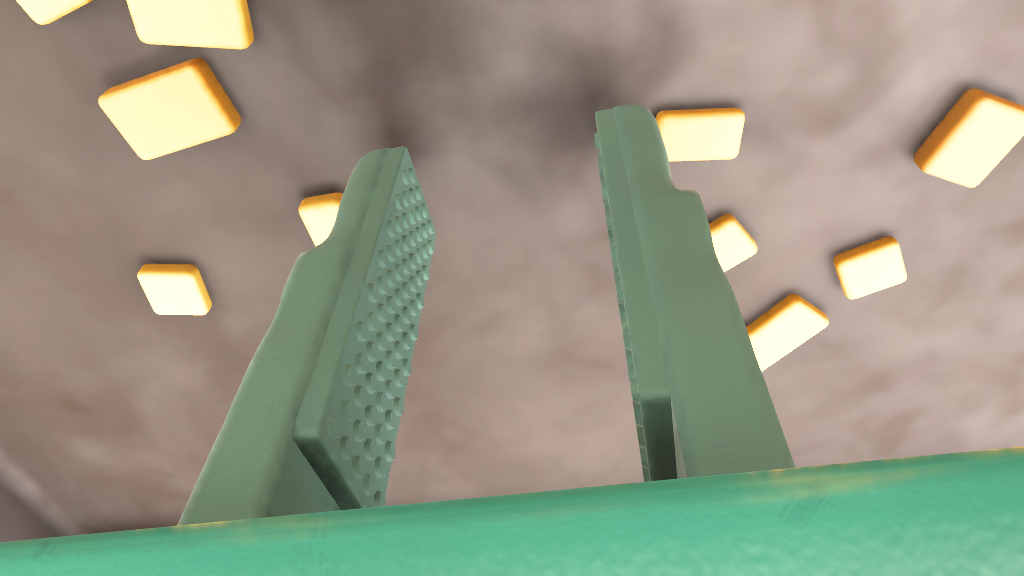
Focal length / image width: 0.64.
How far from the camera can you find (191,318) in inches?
7.27

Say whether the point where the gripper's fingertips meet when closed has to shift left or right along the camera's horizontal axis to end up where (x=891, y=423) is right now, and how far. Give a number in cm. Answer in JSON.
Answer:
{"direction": "right", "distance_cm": 11.8}

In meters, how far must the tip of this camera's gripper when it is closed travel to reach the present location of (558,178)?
0.015

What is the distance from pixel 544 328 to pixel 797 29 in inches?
3.73

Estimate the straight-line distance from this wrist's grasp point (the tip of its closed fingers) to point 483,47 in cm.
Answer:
2.1

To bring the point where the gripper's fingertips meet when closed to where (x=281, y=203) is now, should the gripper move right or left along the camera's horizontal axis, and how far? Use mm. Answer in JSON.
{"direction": "left", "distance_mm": 55}

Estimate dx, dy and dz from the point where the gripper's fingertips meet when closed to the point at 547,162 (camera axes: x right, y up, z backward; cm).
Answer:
(0.8, -0.2, -0.7)

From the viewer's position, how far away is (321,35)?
132 millimetres

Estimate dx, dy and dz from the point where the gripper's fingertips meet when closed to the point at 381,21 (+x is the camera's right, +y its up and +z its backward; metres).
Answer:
(-0.026, 0.022, 0.013)

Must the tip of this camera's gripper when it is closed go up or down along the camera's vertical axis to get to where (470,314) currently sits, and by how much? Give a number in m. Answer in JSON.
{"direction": "down", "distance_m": 0.038}

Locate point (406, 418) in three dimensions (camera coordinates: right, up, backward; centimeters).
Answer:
(-3.4, -4.2, -21.1)

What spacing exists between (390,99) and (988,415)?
199 mm

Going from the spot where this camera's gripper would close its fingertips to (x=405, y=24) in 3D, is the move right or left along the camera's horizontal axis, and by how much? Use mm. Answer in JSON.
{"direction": "left", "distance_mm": 21}

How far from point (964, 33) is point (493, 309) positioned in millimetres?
120

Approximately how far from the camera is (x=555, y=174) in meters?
0.152

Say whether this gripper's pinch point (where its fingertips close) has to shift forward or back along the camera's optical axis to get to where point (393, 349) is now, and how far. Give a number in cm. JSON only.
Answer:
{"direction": "back", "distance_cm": 3.7}

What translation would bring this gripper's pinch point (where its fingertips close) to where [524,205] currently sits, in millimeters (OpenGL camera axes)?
(3, -11, -14)

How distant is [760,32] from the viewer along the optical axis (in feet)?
0.425

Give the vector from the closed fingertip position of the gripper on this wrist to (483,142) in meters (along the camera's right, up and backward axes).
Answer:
(-0.006, 0.002, -0.004)

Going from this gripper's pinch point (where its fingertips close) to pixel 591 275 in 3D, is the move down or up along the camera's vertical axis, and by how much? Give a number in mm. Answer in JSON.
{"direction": "down", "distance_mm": 27}
